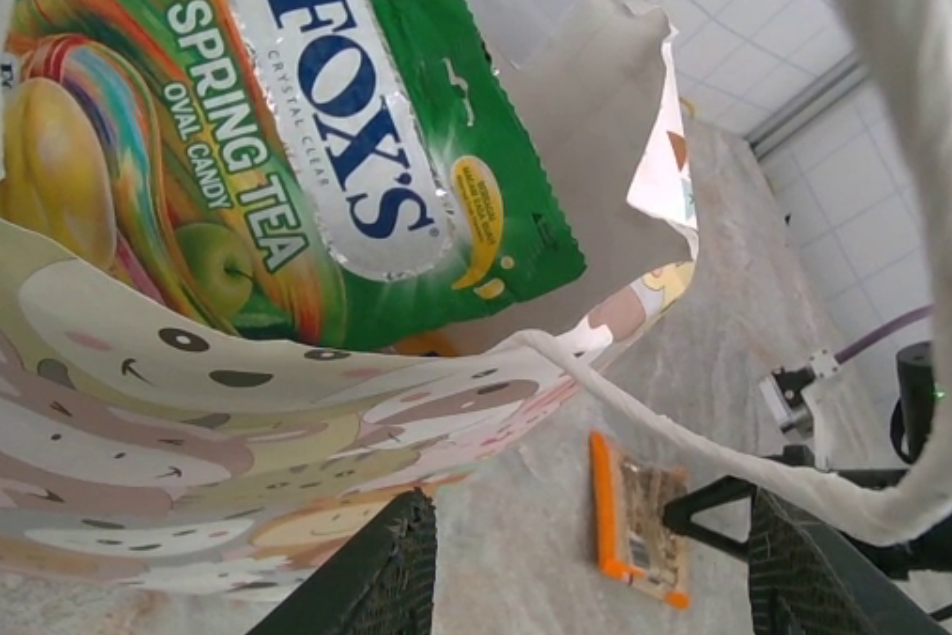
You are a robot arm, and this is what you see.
- forward distance from the fingertips along the approach axis to the green packet: 4.6 in
- the green packet L/R of the fingertips: left
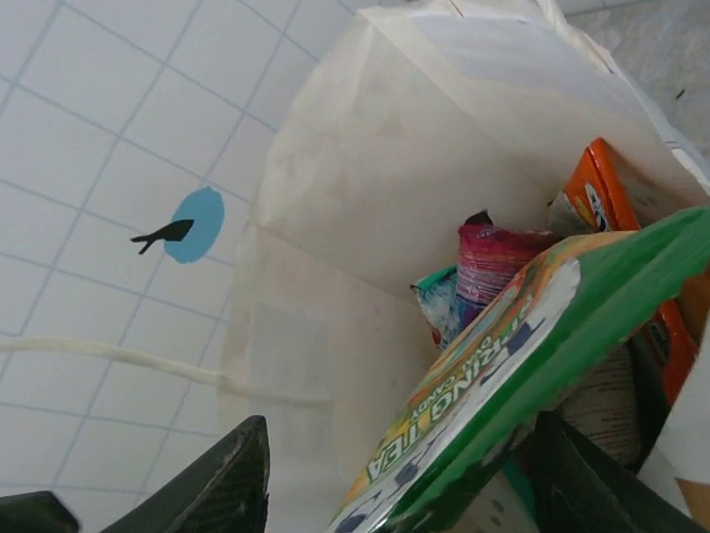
- forward distance from the fingertips along the approach axis to the bag near x=454, y=105: 7.3 in
- the orange packet near x=592, y=193 L/R of the fingertips: right
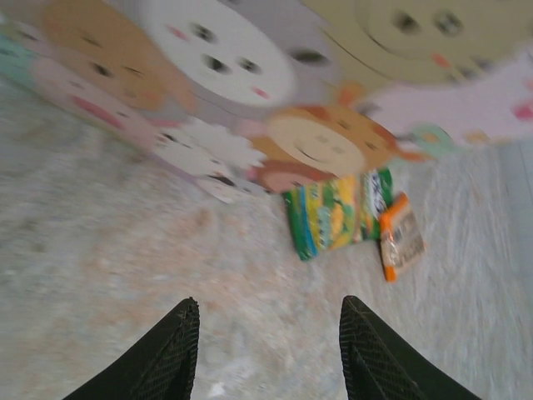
- forward distance from the fingertips along the approach axis to the green packet: 7.0 in
- the green packet L/R of the fingertips: right
